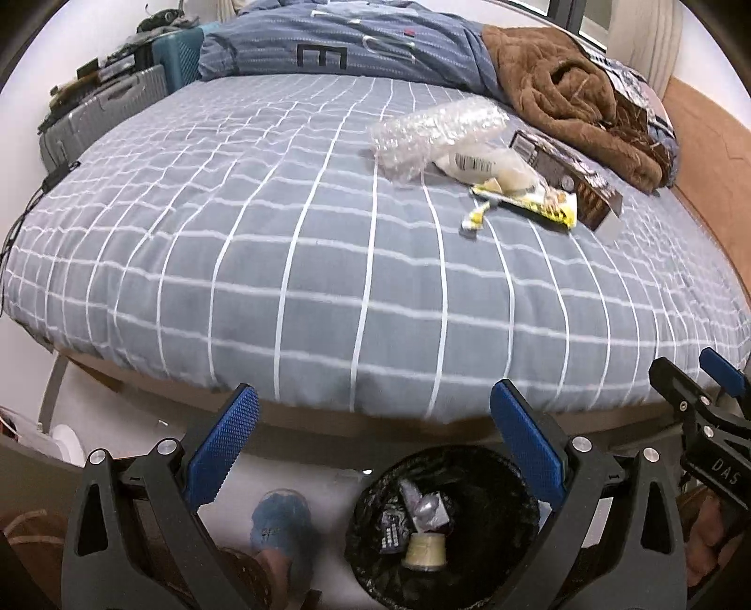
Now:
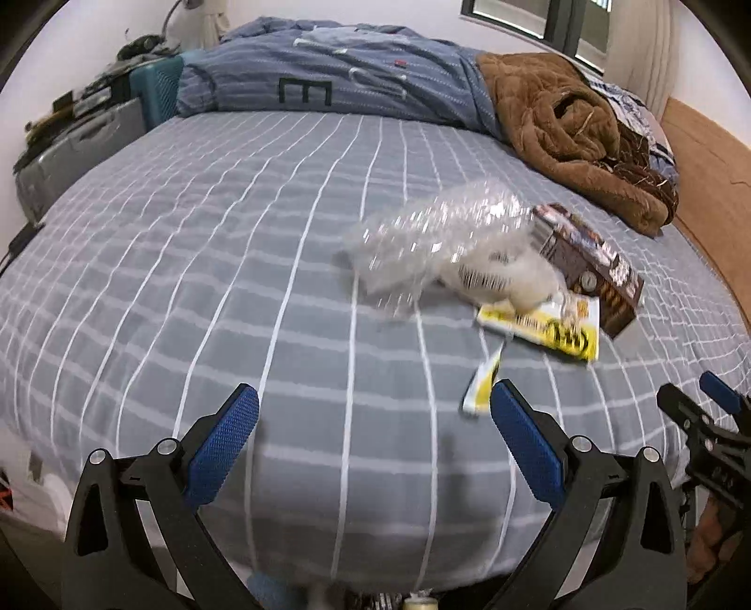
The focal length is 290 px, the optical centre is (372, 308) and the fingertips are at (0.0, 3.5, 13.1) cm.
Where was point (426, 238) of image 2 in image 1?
[428, 129]
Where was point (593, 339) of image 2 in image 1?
[570, 215]
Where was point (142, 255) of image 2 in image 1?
[192, 158]
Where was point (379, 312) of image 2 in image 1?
[395, 181]
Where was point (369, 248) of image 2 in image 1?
[387, 135]
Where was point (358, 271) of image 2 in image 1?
[378, 152]
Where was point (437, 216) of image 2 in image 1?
[437, 116]
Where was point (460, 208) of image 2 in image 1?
[454, 111]
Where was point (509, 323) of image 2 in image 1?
[497, 195]
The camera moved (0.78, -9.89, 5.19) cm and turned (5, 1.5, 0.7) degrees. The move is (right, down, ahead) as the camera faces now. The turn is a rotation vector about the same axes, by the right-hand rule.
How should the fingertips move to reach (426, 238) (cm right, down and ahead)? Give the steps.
Match in image 1: (428, 129)
Lens distortion: too large to triangulate
Depth ≈ 19.0 cm
Right of the camera ≈ 3.6 cm
Down from the camera ≈ -4.8 cm
From the fingertips = (right, down, depth) − fingertips = (3.6, -4.8, 19.0) − (0.0, 3.5, 13.1) = (3.6, -8.3, 5.9) cm
Between the fingers? no
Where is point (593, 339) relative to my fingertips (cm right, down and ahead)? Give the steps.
Match in image 1: (570, 215)
Lens distortion: too large to triangulate
Depth ≈ 18.6 cm
Right of the camera ≈ 18.1 cm
Down from the camera ≈ 2.6 cm
From the fingertips = (right, down, depth) − fingertips = (18.1, 2.6, 18.6) − (0.0, 3.5, 13.1) = (18.1, -0.9, 5.5) cm
Between the fingers? no
